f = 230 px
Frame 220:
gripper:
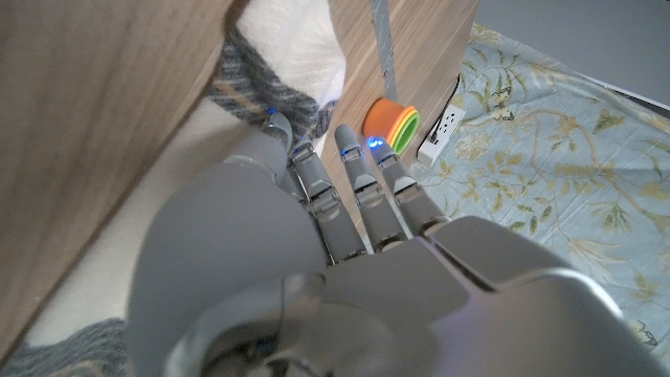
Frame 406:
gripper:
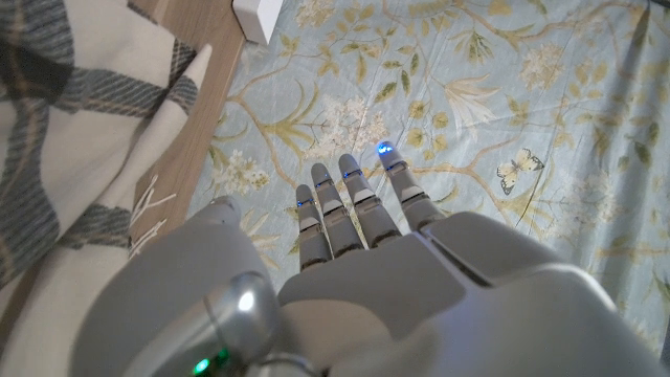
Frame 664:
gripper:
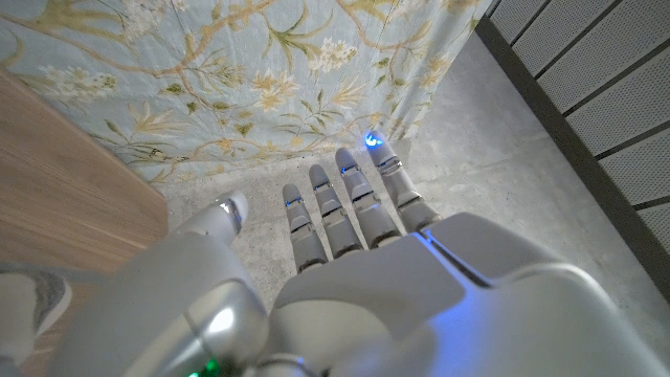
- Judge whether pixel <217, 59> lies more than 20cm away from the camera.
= yes
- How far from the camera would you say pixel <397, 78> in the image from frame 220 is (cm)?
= 26.1
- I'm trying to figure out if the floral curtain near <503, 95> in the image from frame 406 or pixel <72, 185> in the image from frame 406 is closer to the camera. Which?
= pixel <72, 185> in the image from frame 406
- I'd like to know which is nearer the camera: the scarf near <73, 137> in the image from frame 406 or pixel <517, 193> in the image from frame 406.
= scarf near <73, 137> in the image from frame 406
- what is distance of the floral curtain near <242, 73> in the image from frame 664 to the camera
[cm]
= 45.4
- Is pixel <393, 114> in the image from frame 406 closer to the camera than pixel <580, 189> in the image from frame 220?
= yes
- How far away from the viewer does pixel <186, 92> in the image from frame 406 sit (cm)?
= 29.2
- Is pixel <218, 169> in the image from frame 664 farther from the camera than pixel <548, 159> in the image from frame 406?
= yes
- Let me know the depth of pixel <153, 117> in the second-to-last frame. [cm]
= 28.9
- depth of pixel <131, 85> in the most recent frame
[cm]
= 40.7
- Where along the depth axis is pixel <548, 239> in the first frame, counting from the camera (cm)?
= 55.1
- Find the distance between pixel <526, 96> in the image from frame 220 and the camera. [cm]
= 59.9
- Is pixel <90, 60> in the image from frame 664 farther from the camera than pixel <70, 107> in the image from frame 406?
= yes
